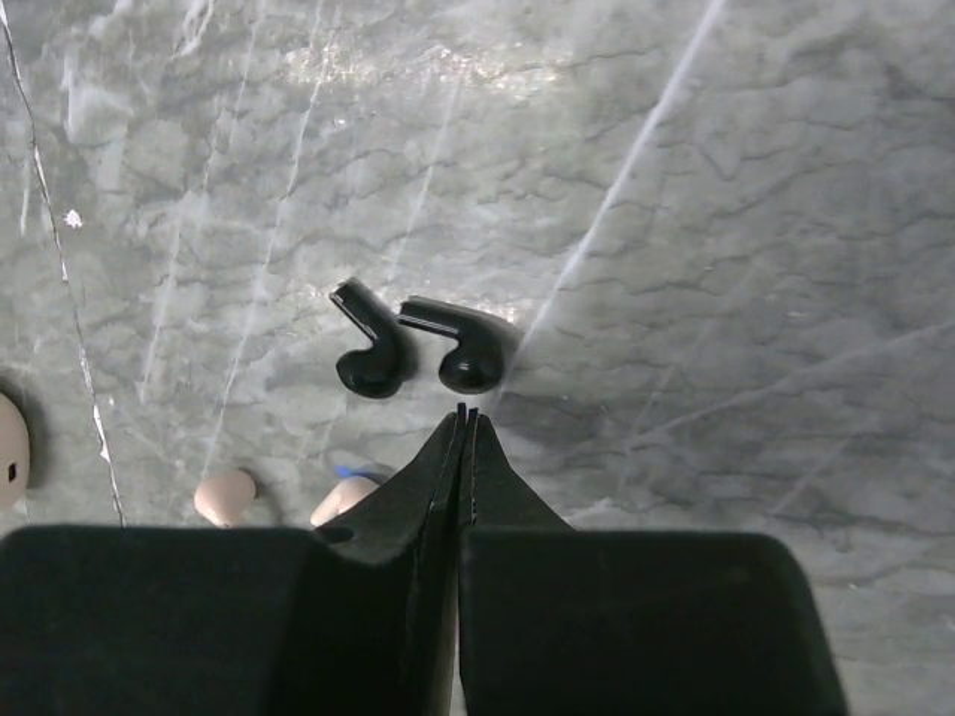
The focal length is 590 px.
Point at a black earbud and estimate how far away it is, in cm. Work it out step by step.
Location: (472, 369)
Edge pixels: (441, 380), (464, 308)
Size in pixels = √((464 − 441)² + (380 − 308)²) = 76 px
Physical size ≈ 1.9 cm
Distance = focal length × physical size / size in pixels = 590 × 1.9 / 76 = 14.8 cm
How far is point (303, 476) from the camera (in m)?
0.19
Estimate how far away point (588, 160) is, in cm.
12.9
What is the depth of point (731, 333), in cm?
13.3
